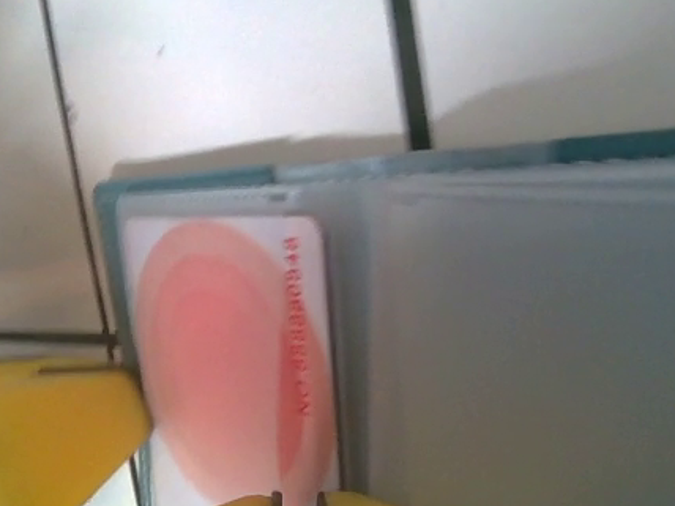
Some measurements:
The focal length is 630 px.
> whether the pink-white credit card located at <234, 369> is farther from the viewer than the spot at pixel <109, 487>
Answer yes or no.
No
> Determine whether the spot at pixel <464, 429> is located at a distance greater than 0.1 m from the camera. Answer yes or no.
No
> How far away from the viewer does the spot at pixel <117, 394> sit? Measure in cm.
Depth: 12.3 cm.
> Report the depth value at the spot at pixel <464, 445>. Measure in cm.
That's 7.5 cm.
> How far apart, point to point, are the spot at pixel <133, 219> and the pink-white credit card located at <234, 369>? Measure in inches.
Just about 1.6 in.
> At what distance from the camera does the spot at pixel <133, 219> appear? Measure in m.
The depth is 0.121 m.
